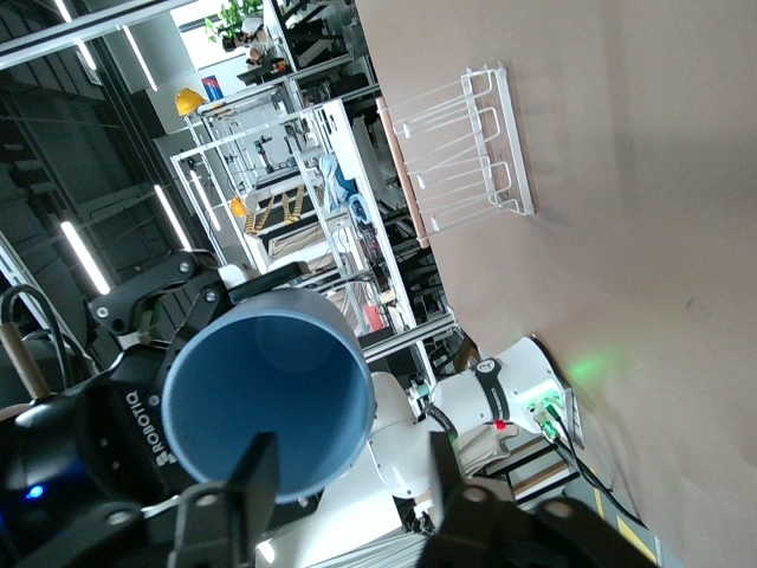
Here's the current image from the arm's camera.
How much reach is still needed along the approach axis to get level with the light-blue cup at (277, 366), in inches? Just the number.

3.3

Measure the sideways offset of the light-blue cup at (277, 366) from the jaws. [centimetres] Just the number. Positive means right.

-4.5

